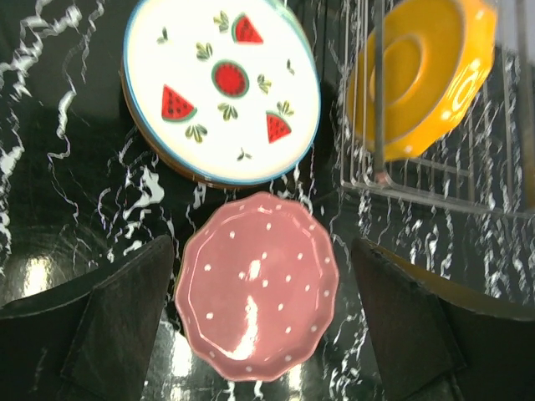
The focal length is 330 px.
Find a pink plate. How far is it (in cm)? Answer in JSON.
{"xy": [255, 296], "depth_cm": 35.5}
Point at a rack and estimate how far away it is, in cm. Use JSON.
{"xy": [478, 170], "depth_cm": 60.9}
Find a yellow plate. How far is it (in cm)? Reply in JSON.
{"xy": [439, 41], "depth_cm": 31.8}
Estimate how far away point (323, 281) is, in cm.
39.9
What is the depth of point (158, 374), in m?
0.329
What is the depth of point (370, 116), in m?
0.382
